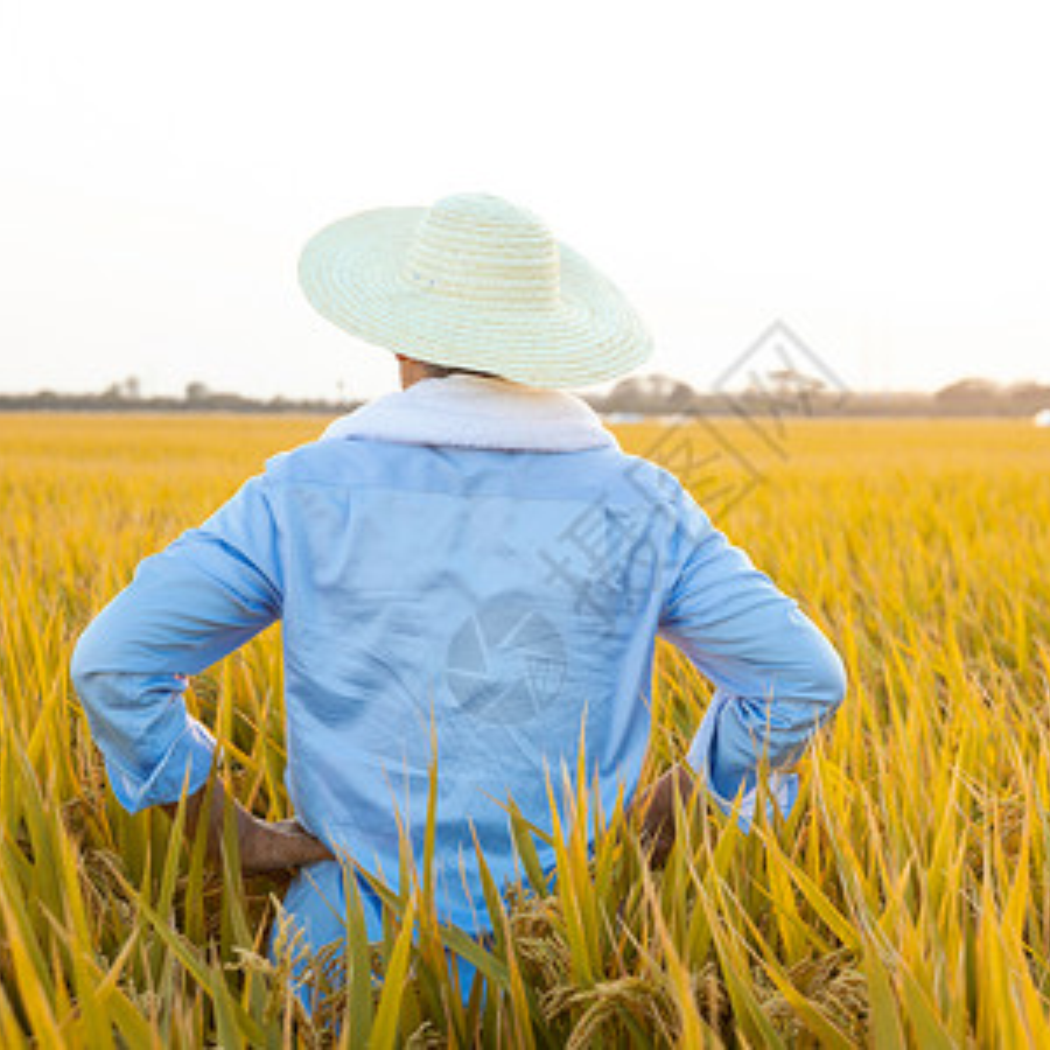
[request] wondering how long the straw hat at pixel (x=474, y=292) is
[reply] Around 0.40 meters.
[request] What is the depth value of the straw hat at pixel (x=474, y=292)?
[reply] Around 1.97 meters.
